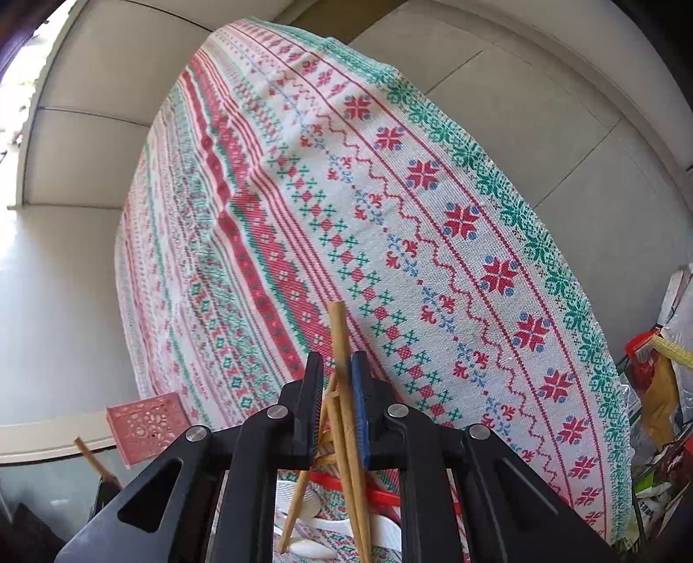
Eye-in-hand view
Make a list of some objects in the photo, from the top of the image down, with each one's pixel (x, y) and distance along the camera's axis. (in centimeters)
- patterned tablecloth: [285, 173]; 15.6 cm
- pink patterned box: [141, 430]; 20.8 cm
- red plastic utensil: [327, 480]; 15.2 cm

